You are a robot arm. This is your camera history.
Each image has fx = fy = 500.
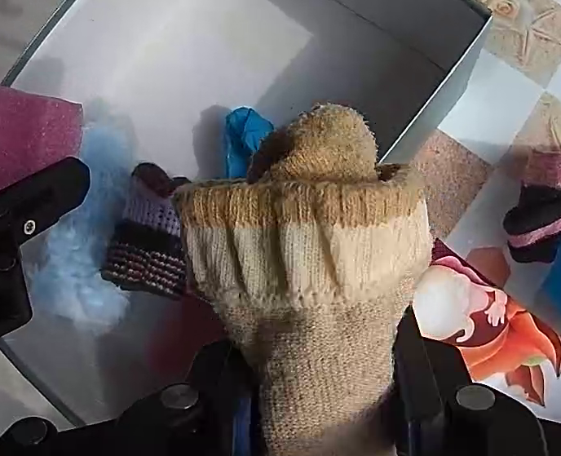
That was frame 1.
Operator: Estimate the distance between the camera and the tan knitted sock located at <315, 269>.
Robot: 0.081 meters.
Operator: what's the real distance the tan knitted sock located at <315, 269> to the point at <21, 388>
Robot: 1.221 meters.
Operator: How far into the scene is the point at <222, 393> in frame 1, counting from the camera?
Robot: 0.088 meters.
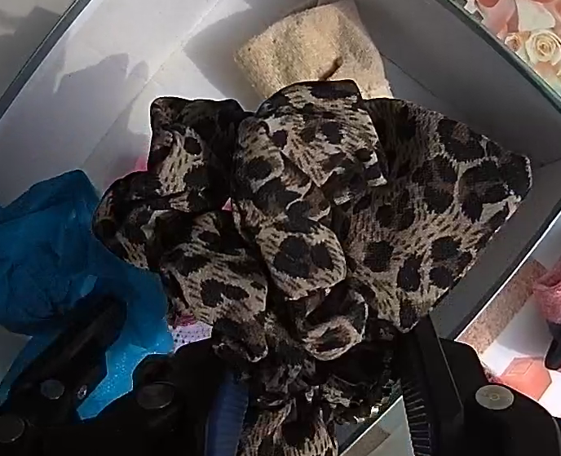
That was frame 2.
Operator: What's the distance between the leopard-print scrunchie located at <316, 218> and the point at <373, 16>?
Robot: 0.165 meters.
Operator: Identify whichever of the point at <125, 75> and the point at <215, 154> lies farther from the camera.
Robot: The point at <125, 75>.
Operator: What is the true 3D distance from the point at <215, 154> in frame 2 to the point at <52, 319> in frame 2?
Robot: 0.084 meters.
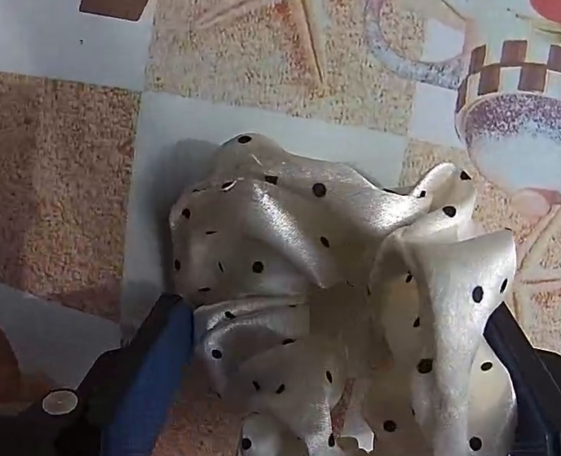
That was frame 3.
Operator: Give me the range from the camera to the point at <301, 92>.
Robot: 0.114 meters.
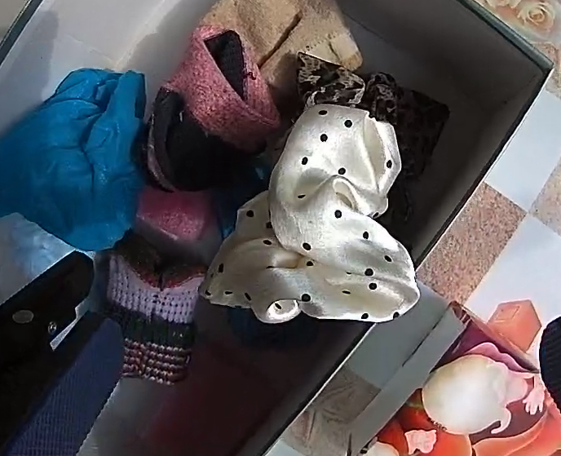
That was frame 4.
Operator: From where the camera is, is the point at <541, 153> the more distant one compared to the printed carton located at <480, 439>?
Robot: Yes.
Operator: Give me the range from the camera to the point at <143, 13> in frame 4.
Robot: 0.273 meters.
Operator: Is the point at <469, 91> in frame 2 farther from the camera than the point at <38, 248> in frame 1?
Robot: No.
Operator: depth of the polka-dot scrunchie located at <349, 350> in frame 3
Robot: 0.106 meters.
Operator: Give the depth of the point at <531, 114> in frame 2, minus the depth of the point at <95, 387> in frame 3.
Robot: 0.092 meters.
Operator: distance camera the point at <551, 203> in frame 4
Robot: 0.244 meters.
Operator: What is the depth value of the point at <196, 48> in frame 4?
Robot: 0.212 meters.
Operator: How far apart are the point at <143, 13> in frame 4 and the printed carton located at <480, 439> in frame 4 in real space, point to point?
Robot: 0.289 meters.
